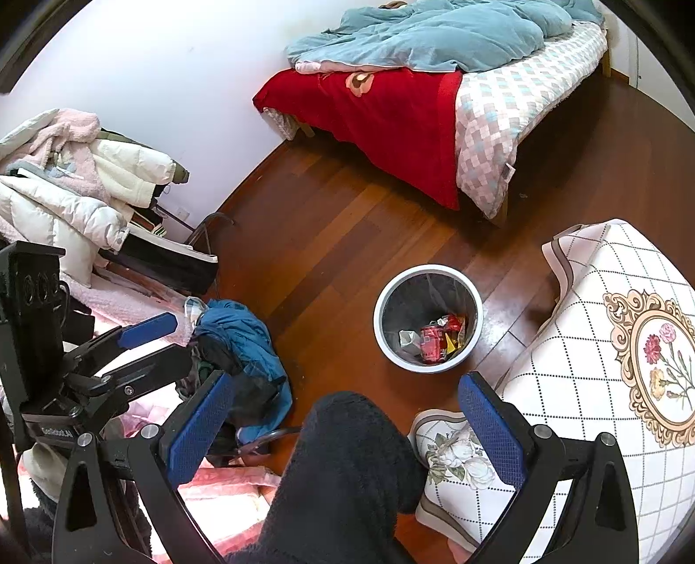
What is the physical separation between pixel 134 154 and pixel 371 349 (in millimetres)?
1180

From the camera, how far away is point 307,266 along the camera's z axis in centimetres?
113.1

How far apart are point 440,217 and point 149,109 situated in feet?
5.34

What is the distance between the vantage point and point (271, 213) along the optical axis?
140.9 centimetres

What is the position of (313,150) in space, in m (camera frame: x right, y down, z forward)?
(-0.202, -0.800, 1.503)

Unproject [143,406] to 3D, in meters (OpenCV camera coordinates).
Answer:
(-0.610, 0.363, 0.573)

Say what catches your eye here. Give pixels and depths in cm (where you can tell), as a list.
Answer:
- white trash bin (417, 365): 52.7 cm
- white floral cloth (588, 371)

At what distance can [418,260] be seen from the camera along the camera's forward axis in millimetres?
917

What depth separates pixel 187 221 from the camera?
1550 millimetres

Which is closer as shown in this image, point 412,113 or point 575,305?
point 575,305

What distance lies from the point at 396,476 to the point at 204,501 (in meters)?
0.69

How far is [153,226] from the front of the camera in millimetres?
933

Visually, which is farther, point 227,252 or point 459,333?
point 227,252

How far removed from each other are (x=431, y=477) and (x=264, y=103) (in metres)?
1.82

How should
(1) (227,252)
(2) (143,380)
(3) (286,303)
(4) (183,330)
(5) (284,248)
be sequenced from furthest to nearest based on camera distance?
(1) (227,252) → (5) (284,248) → (3) (286,303) → (4) (183,330) → (2) (143,380)

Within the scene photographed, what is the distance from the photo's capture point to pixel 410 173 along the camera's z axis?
0.88m

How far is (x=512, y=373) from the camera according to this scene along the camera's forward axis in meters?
0.34

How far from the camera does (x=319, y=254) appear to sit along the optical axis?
3.703 feet
